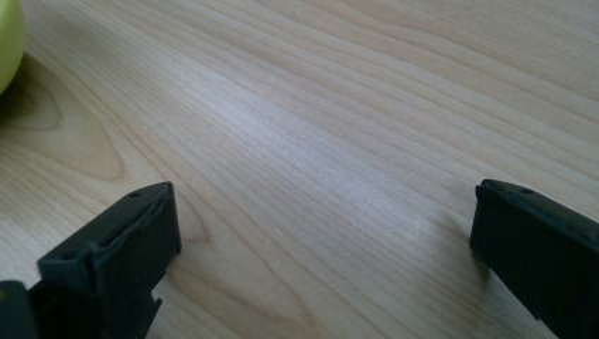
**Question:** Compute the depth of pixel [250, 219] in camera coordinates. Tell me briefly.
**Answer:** Somewhere near 0.099 m.

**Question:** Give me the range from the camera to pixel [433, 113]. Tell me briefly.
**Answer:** Estimated at 0.118 m.

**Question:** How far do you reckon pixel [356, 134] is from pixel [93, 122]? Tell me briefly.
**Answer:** ~0.099 m

